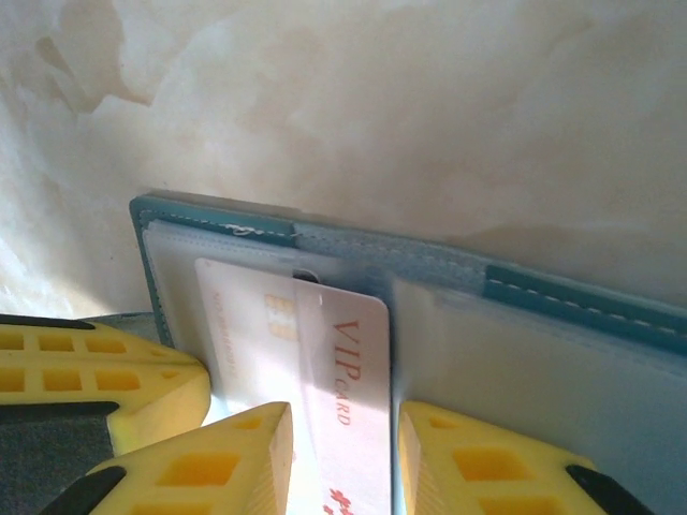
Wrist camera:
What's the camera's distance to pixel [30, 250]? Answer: 176 mm.
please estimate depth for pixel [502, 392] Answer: 83 mm.
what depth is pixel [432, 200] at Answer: 77 mm.
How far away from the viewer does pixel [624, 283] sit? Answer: 66 mm.
